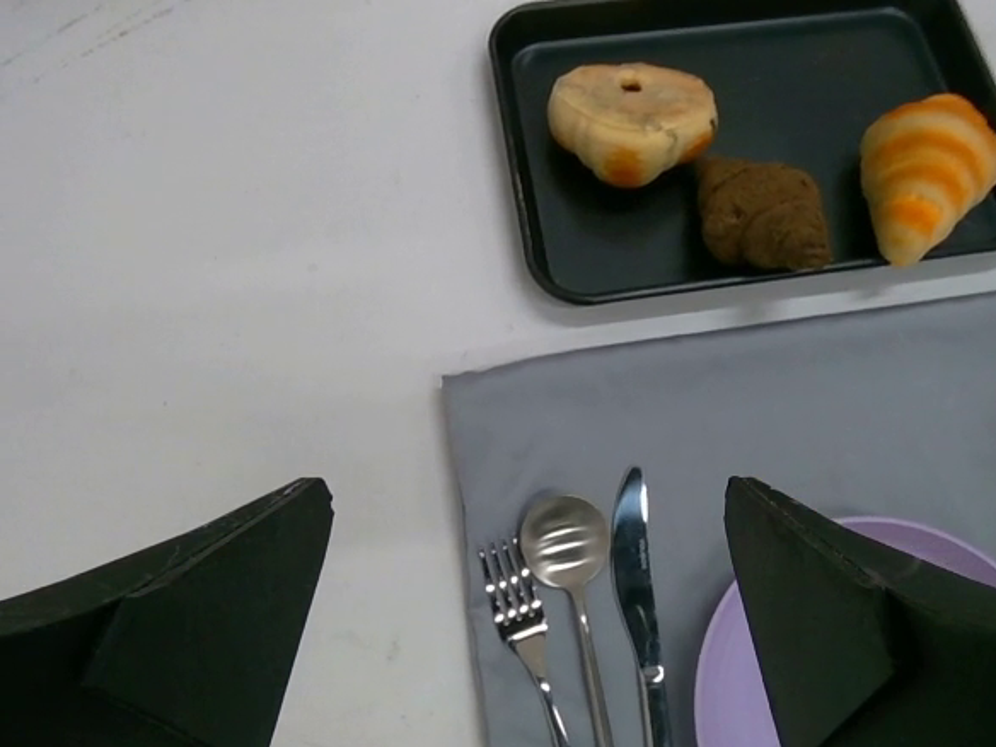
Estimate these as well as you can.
the bread seen at (x=636, y=120) forward distance from tips along the gripper's pointing direction: 0.305 m
jaw tips to the brown pastry seen at (x=761, y=212) forward along the approach axis: 0.247 m
lateral correction for the fork: left
lateral correction for the bread seen at (x=636, y=120): right 0.059 m
sideways move to the brown pastry seen at (x=761, y=212): right 0.128 m
forward gap from fingertips along the gripper's pointing direction to the fork: 0.075 m
the orange croissant horizontal side vs hand: right
